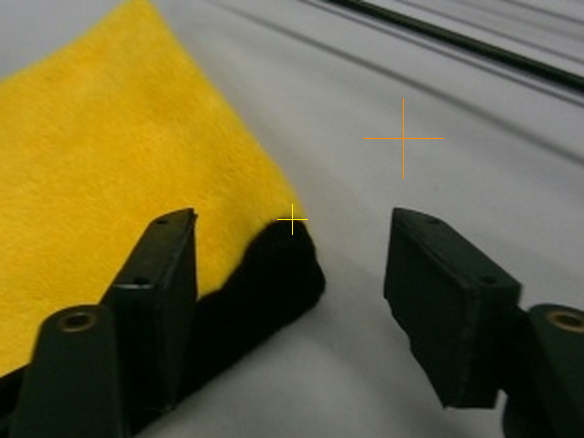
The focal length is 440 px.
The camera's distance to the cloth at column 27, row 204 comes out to 6 inches.
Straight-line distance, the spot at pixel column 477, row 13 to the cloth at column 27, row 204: 7 inches.
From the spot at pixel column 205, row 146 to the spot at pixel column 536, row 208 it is 4 inches.
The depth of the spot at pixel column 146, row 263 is 3 inches.
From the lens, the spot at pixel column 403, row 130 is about 6 inches away.
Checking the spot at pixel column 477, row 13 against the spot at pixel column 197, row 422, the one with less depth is the spot at pixel column 197, row 422.
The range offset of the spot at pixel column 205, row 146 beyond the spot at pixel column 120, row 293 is 4 inches.
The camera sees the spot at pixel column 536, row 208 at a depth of 5 inches.
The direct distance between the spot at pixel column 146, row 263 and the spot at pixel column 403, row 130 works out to 4 inches.
